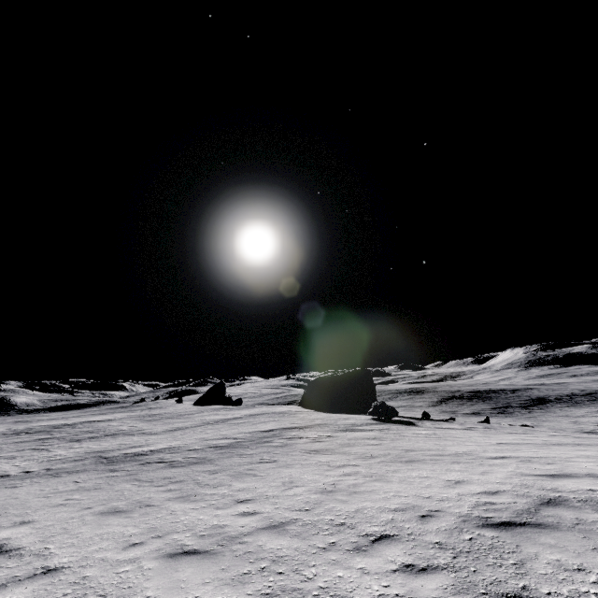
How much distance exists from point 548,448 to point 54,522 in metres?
17.1

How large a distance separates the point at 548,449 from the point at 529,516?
8598 millimetres

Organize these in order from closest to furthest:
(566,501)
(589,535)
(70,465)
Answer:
(589,535)
(566,501)
(70,465)

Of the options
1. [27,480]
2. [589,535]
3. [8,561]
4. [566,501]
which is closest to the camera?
[589,535]

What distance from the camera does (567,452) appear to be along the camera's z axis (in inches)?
444

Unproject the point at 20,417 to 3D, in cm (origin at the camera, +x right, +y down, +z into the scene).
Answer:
(-6821, 2891, 7312)

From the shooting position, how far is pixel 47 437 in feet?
105

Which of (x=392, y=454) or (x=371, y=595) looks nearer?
(x=371, y=595)

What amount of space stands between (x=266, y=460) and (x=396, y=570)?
378 inches

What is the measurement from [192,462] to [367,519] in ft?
33.5

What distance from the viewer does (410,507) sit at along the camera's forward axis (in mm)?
6594

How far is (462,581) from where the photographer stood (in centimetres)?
398

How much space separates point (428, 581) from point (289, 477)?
6661 millimetres

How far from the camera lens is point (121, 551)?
5676mm

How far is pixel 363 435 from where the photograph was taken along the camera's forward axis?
1722cm

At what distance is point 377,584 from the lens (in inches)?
160

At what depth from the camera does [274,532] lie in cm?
590

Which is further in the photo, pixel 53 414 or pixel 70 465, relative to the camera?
pixel 53 414

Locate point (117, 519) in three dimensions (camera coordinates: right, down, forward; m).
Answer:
(-4.52, 5.50, 7.44)

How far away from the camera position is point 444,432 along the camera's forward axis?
58.9 feet

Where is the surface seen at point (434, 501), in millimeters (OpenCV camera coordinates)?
(3122, 4646, 6867)

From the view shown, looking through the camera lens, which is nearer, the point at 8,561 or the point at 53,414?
the point at 8,561

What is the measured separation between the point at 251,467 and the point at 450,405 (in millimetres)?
71985
